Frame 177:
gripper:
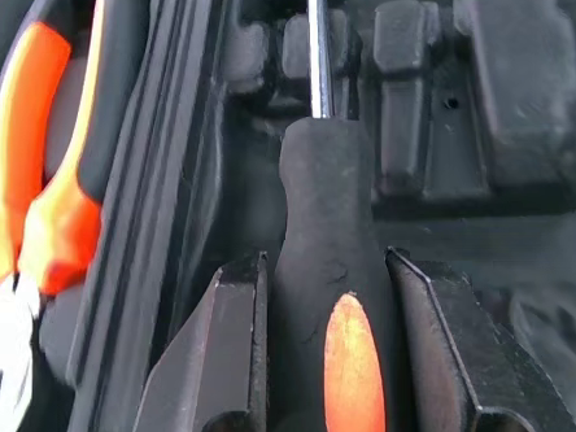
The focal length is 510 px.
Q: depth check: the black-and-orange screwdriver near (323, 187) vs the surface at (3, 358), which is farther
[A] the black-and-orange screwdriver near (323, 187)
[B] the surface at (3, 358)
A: [B]
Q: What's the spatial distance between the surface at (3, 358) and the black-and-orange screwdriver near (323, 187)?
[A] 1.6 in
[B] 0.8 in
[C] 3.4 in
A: [C]
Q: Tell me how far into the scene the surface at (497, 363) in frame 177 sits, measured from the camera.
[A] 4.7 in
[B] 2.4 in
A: [B]
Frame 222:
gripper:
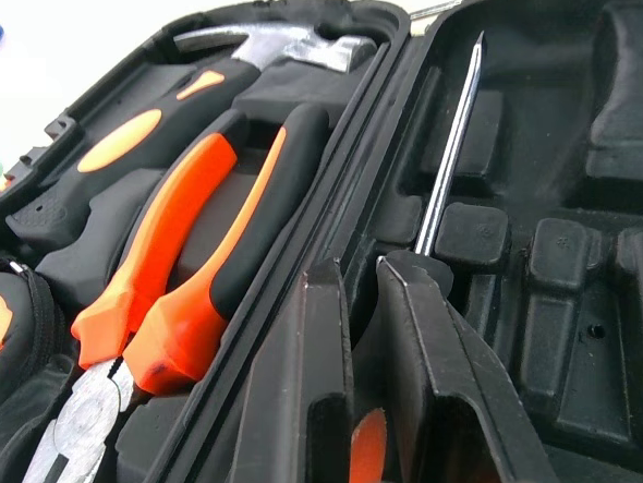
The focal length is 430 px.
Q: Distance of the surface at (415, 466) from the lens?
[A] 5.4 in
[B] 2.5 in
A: [B]
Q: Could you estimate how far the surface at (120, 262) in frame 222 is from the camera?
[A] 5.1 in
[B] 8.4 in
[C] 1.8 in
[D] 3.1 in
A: [A]
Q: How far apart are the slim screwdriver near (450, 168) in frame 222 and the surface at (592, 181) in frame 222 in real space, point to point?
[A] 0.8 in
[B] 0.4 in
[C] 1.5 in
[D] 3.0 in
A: [C]
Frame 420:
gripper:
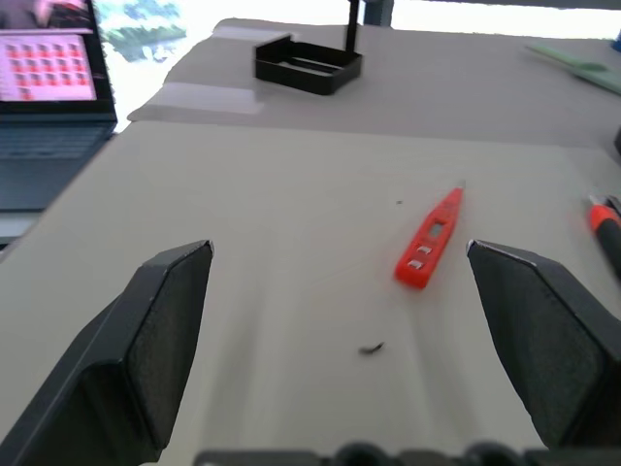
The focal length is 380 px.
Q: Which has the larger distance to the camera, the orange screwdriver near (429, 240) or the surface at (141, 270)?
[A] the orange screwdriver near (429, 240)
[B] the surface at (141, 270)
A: [A]
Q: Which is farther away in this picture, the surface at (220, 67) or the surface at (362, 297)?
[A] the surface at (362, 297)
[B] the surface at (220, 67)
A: [B]
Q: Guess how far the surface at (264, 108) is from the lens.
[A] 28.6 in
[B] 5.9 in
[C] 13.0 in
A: [C]
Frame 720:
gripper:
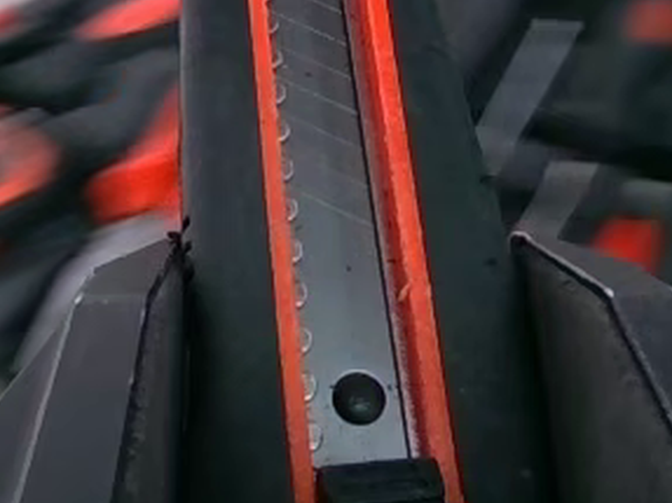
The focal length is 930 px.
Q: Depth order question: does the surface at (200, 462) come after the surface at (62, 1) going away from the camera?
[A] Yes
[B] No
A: [B]
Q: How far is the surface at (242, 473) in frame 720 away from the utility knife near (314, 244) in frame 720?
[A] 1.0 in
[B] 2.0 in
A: [A]
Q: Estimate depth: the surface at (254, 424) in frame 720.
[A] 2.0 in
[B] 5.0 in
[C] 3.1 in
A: [C]
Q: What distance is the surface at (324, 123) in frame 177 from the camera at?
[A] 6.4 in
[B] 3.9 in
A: [B]
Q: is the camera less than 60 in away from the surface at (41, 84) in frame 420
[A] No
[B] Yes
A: [B]
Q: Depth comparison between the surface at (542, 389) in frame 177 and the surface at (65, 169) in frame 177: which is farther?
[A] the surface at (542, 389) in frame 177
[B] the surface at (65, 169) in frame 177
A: [B]
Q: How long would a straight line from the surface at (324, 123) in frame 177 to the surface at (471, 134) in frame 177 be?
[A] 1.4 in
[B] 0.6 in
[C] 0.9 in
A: [A]
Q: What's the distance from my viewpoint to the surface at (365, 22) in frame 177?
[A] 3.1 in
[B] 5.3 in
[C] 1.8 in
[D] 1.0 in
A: [B]
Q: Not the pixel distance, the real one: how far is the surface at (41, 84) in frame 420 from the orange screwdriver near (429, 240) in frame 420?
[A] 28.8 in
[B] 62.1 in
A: [A]
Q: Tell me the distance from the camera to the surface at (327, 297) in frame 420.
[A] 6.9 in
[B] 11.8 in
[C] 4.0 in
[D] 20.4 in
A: [A]
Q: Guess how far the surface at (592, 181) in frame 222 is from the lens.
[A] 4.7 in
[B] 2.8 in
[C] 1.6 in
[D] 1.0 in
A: [A]
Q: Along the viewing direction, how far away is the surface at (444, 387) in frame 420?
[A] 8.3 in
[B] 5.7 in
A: [B]
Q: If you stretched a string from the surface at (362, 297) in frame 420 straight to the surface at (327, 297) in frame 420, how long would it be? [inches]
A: 0.6 in
